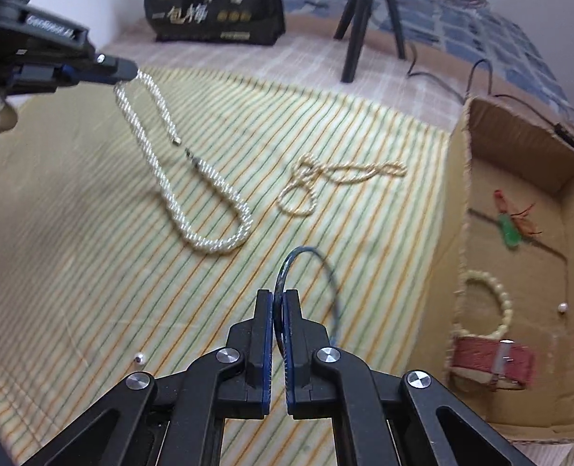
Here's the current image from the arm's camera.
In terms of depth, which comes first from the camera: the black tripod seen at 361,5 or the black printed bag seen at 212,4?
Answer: The black tripod.
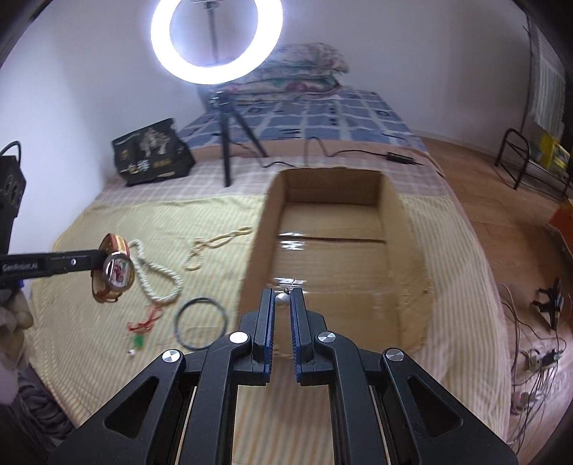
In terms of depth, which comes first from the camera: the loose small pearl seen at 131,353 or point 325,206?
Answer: The loose small pearl seen at 131,353.
